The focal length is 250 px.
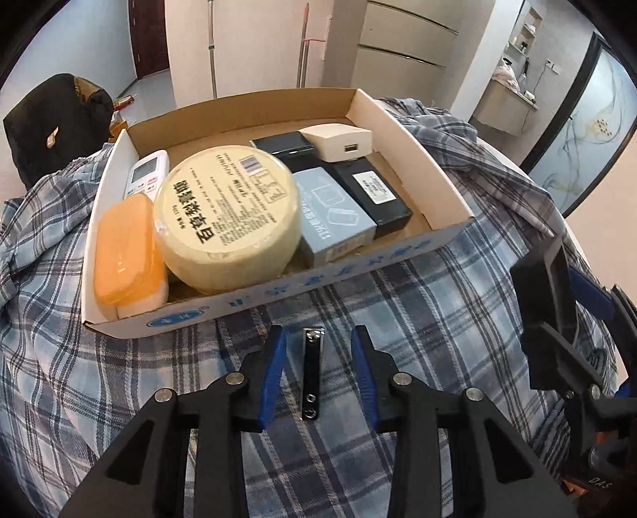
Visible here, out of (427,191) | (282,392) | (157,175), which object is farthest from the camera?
(427,191)

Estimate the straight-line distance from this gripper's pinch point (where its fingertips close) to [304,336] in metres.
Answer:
0.007

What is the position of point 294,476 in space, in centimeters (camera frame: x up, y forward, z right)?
(-10.6, 9.1, -1.2)

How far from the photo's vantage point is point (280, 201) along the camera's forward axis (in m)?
0.098

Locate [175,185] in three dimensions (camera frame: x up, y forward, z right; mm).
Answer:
(37, 91, -63)

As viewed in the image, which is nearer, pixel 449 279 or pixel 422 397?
pixel 422 397

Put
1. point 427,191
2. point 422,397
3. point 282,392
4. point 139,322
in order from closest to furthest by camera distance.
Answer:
point 422,397 < point 139,322 < point 282,392 < point 427,191

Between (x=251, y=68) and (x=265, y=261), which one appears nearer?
(x=265, y=261)

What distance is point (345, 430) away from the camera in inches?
4.24

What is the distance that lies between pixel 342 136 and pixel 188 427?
194 mm

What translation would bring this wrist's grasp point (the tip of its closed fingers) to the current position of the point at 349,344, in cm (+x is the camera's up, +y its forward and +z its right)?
(-0.7, 0.1, 1.8)

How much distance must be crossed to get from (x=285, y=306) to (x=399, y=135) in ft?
0.553

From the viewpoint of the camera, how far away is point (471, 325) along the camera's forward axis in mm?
146

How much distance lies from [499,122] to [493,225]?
1.975 meters

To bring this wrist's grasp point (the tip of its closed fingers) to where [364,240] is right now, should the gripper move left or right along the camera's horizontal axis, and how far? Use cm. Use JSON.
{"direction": "right", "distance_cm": 3.0}

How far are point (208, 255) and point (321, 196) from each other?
0.295ft

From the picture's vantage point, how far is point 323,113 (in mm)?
221

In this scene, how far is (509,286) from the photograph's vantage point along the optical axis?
0.549 feet

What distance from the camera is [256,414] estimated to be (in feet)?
0.214

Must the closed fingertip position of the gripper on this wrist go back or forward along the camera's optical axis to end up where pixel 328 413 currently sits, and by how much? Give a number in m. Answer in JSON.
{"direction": "back", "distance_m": 0.019}

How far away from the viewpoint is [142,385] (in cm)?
10.0

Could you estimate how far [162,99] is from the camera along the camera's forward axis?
1.663m

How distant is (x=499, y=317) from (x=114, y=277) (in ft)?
0.826

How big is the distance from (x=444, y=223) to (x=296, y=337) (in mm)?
134

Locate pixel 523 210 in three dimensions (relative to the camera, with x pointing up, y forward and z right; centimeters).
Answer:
(6.3, 18.9, 22.2)

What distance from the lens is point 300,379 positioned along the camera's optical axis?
11.9 centimetres

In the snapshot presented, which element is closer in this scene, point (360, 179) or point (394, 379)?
point (394, 379)
